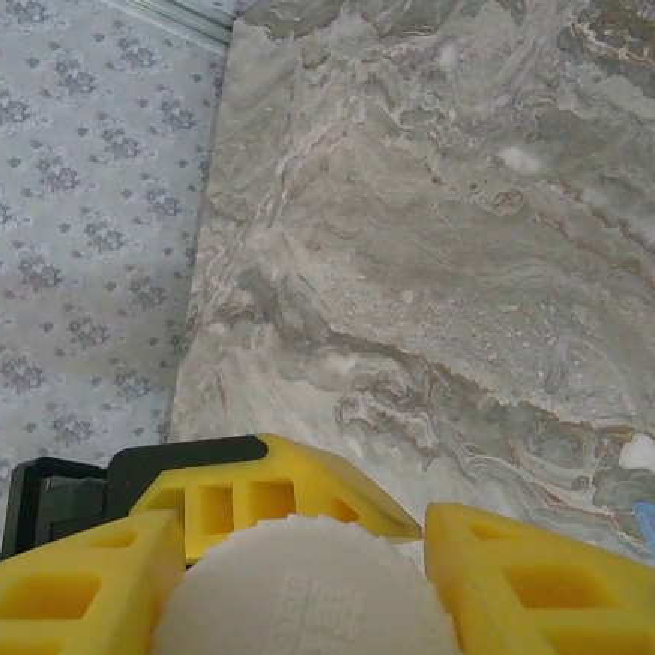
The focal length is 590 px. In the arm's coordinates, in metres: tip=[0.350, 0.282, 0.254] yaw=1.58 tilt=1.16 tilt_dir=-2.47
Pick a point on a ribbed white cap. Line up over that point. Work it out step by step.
Ribbed white cap: pixel (302, 591)
Where the gripper would land: right of the image
Offset right in the image: about 0.017 m, after correcting for the viewing angle (in raw pixels, the point is left of the landing spot)
Offset up in the image: about -0.007 m
Image right, in the arm's axes = (cos(yaw), sin(yaw)) = (cos(1.58), sin(1.58)) = (-0.009, 1.000)
Image up, in the arm's axes = (-sin(yaw), cos(yaw)) = (-1.000, -0.009)
Move = offset right * image right + offset up * image up = 0.017 * (-0.009, 1.000) + (-0.007) * (-1.000, -0.009) = (0.007, 0.017) m
New position = tip + move = (0.350, 0.282) + (0.007, 0.017) = (0.357, 0.299) m
Distance to move = sqrt(0.007^2 + 0.017^2) = 0.018 m
Already lined up (within 0.02 m)? 0.018 < 0.02, so yes
